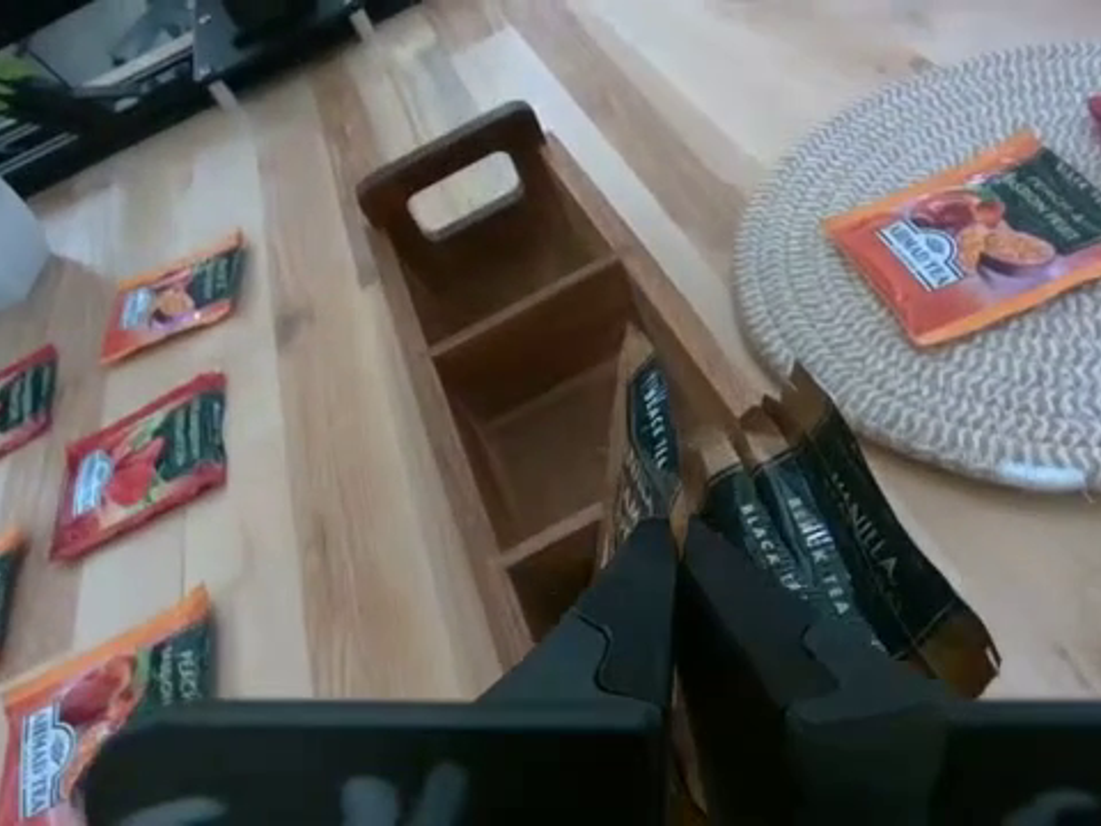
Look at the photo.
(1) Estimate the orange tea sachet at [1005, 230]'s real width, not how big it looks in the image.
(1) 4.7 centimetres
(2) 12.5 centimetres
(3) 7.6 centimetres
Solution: 3
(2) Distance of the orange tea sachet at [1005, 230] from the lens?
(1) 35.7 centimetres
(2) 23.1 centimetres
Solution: 2
